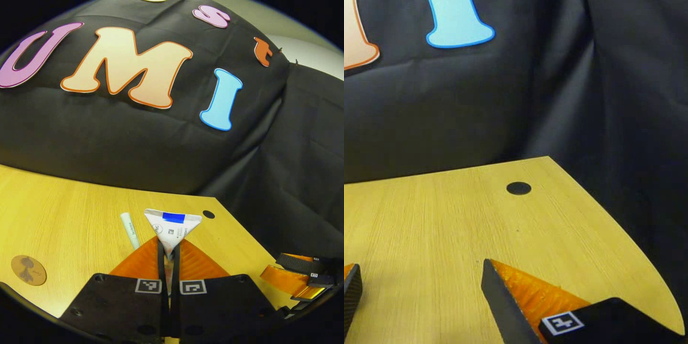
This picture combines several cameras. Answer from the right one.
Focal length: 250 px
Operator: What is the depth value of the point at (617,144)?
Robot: 76.2 cm
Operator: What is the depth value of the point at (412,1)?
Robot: 40.7 cm
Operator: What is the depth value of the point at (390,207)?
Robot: 44.7 cm
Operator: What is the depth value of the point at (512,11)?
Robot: 50.6 cm
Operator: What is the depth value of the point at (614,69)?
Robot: 64.8 cm
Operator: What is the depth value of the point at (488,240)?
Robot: 36.7 cm
